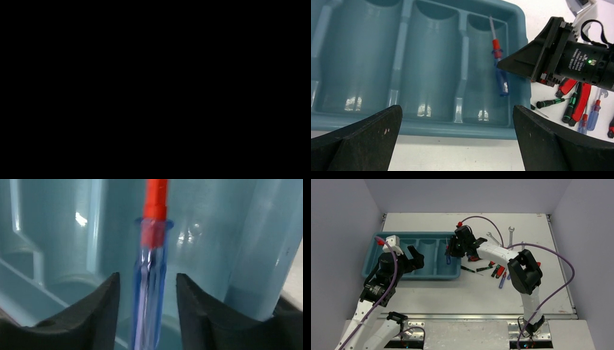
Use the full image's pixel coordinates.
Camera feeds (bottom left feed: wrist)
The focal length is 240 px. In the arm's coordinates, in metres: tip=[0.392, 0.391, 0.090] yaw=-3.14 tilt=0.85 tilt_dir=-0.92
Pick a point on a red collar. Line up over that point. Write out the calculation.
Red collar: at (156, 200)
Where the gripper would land: (147, 279)
Gap right in the image: about 0.002 m
Gap up in the image: about 0.049 m
Image right, in the arm's axes = (cos(yaw), sin(yaw)) = (cos(-3.14), sin(-3.14)) = (-1.000, -0.002)
Image up, in the arm's axes = (-sin(yaw), cos(yaw)) = (0.002, -1.000)
Move = gap right * image right + gap up * image up = 0.002 * (-1.000, -0.002) + 0.049 * (0.002, -1.000) = (-0.002, -0.049) m
New position = tip + move = (0.392, 0.391) + (-0.002, -0.049) = (0.390, 0.342) m
Distance to move = sqrt((-0.002)^2 + (-0.049)^2) = 0.049 m
Lined up to begin with (within 0.02 m)? 0.049 >= 0.02, so no
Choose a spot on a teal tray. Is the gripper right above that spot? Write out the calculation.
Teal tray: at (282, 210)
Where the gripper would land: (147, 279)
Gap right in the image: about 0.070 m
Gap up in the image: about 0.045 m
Image right, in the arm's axes = (cos(yaw), sin(yaw)) = (cos(-3.14), sin(-3.14)) = (-1.000, -0.002)
Image up, in the arm's axes = (-sin(yaw), cos(yaw)) = (0.002, -1.000)
Move = gap right * image right + gap up * image up = 0.070 * (-1.000, -0.002) + 0.045 * (0.002, -1.000) = (-0.070, -0.045) m
New position = tip + move = (0.392, 0.391) + (-0.070, -0.045) = (0.322, 0.346) m
Distance to move = sqrt((-0.070)^2 + (-0.045)^2) = 0.083 m
Lined up (within 0.02 m)? 0.083 >= 0.02, so no
